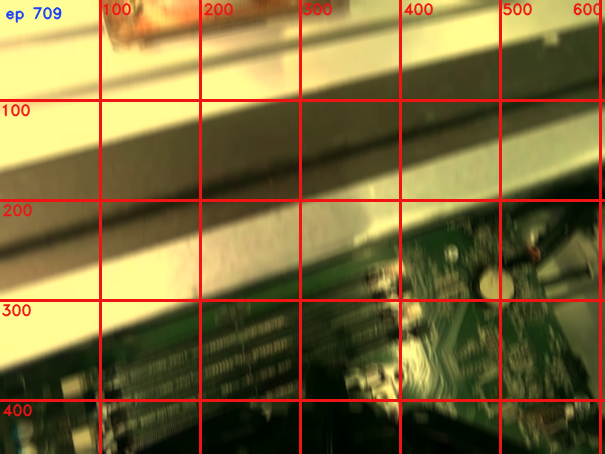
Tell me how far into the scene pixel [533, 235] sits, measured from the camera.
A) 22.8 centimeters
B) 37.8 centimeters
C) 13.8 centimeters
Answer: A) 22.8 centimeters
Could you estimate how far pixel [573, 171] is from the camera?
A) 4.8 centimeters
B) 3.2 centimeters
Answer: A) 4.8 centimeters
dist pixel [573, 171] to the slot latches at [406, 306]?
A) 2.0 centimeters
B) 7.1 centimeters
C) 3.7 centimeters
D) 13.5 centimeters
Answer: D) 13.5 centimeters
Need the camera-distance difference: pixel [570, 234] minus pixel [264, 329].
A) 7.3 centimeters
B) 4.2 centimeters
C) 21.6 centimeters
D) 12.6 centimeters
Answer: B) 4.2 centimeters
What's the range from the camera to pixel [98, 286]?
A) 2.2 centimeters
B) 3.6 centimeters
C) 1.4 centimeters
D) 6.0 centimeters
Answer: B) 3.6 centimeters
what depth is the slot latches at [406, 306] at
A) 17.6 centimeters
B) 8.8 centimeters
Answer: A) 17.6 centimeters
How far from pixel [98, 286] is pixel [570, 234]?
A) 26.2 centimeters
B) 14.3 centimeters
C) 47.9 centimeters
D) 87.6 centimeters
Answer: A) 26.2 centimeters
